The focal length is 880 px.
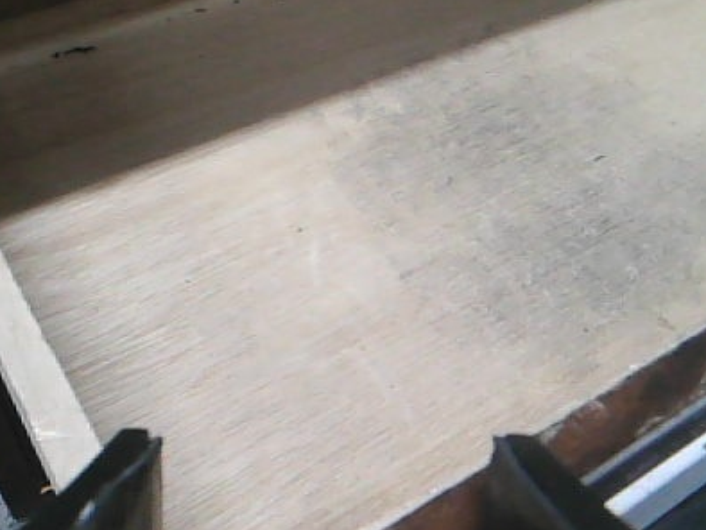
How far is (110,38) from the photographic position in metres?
0.315

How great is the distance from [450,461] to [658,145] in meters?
0.141

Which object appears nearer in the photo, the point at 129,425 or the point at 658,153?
the point at 129,425

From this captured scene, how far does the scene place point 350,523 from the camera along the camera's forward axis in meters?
0.208

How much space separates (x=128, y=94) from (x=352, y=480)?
157 mm

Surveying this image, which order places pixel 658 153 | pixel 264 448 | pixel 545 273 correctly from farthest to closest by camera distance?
1. pixel 658 153
2. pixel 545 273
3. pixel 264 448

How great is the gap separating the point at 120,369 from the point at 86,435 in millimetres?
73

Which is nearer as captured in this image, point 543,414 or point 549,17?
point 543,414

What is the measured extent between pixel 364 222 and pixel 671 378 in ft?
0.420

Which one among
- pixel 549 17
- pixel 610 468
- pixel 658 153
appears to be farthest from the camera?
pixel 549 17

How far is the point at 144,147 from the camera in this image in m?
0.281

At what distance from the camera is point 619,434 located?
0.146 metres

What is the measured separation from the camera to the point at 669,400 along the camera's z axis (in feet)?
0.494

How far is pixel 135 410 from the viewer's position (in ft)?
0.729

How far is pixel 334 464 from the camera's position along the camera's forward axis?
21.7cm

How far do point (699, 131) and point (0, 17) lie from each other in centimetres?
22.4

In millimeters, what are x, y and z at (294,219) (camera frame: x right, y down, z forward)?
(-18, -14, 266)

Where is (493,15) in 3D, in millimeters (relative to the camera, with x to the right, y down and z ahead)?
(54, -96, 340)

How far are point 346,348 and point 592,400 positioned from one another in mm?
97

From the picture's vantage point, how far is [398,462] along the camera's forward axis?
8.57 inches

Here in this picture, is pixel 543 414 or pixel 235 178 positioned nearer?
pixel 543 414

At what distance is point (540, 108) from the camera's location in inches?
12.02

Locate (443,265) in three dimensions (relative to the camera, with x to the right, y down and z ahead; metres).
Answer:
(0.026, 0.000, 0.256)
